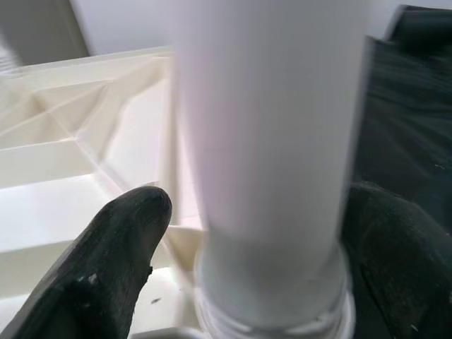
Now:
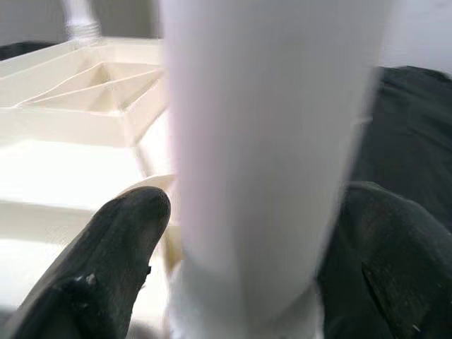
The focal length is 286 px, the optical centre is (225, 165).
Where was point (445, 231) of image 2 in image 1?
on the gripper
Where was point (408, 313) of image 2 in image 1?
on the gripper
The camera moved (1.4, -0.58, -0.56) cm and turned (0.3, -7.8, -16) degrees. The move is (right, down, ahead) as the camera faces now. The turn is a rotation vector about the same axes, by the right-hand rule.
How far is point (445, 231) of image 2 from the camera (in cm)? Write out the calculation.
Same point in image 1: it moves with the camera, so can't triangulate
Depth ~ 6.5 cm
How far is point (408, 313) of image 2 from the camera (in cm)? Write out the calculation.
Same point in image 1: it moves with the camera, so can't triangulate
Depth ~ 6.2 cm
